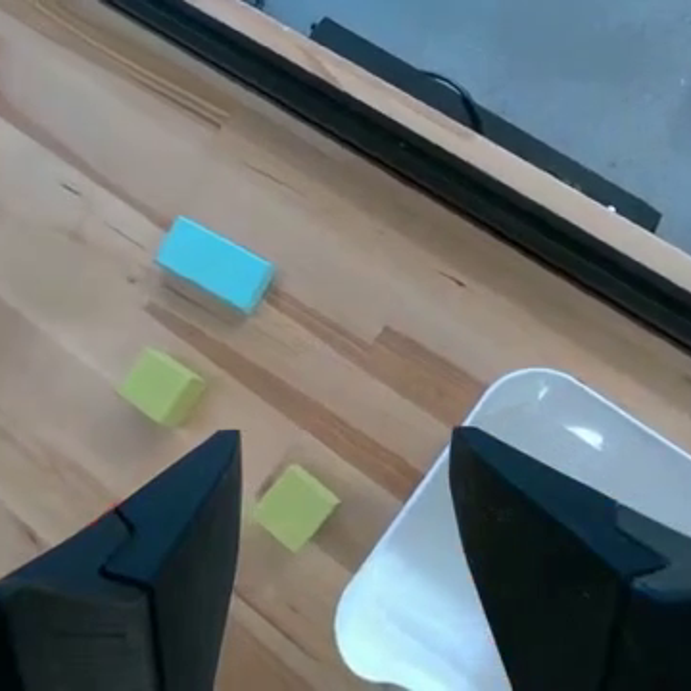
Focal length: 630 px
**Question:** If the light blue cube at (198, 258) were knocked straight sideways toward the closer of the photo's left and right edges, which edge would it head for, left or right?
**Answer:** left

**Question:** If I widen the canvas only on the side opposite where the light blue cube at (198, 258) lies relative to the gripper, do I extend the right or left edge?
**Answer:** right

